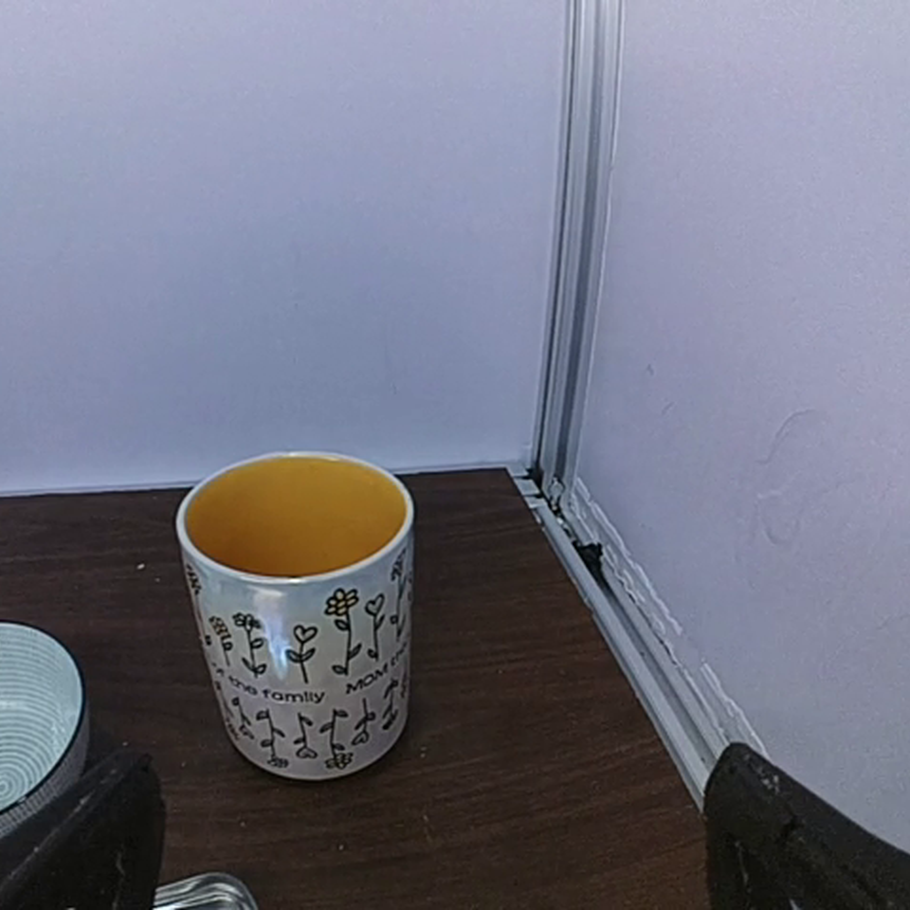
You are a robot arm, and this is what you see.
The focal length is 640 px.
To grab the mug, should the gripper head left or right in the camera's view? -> Left.
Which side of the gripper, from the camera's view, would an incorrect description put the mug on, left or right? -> Right.
